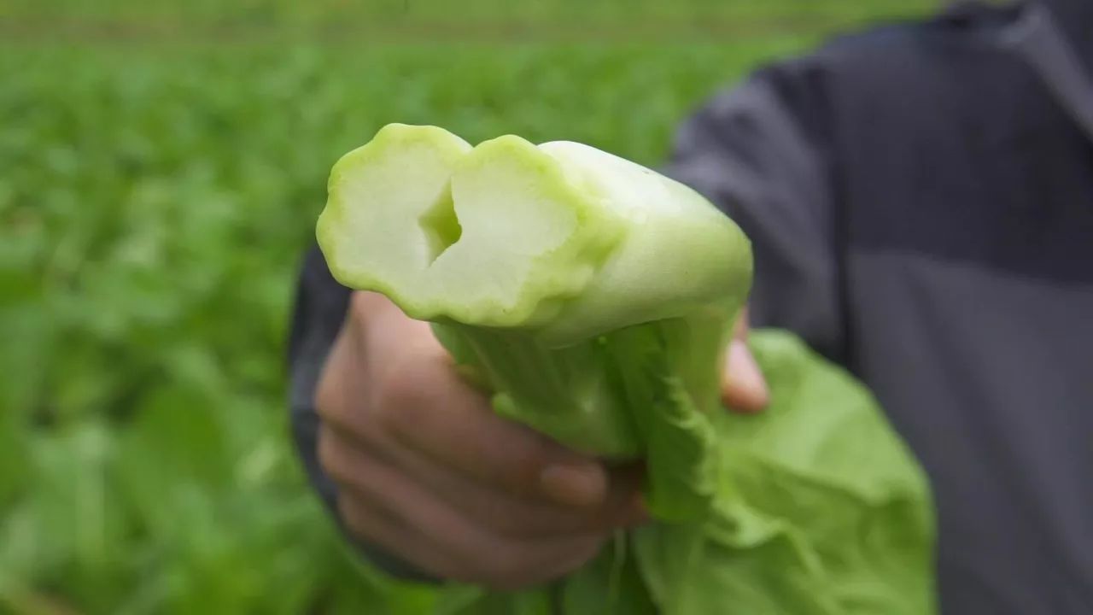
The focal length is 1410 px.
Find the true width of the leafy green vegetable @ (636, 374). approximately 121 millimeters
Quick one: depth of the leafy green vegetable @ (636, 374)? approximately 372 millimeters
